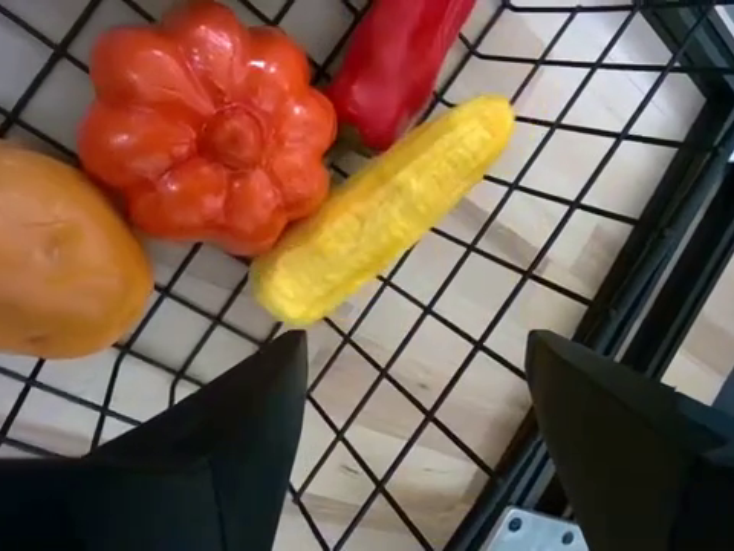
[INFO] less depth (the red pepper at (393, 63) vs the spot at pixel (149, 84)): the spot at pixel (149, 84)
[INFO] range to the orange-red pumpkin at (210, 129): 15 cm
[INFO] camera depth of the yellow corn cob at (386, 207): 18 cm
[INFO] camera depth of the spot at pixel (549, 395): 10 cm
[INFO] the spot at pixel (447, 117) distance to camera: 18 cm
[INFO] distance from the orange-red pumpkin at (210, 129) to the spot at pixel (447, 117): 9 cm
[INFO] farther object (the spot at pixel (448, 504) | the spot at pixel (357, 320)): the spot at pixel (448, 504)
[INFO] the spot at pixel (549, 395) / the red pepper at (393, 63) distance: 14 cm
